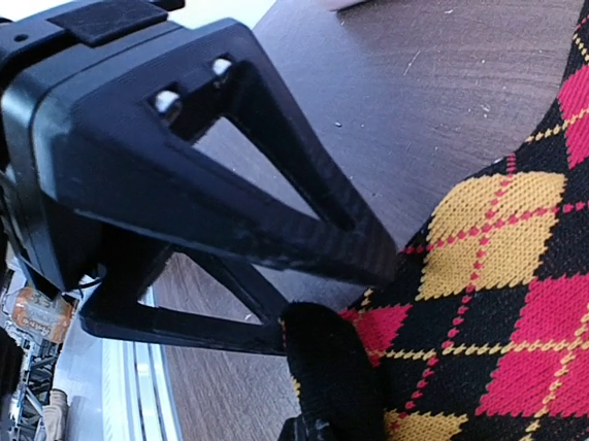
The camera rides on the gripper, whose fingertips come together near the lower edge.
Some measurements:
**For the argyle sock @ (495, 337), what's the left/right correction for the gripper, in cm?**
Should be 4.8 cm right.

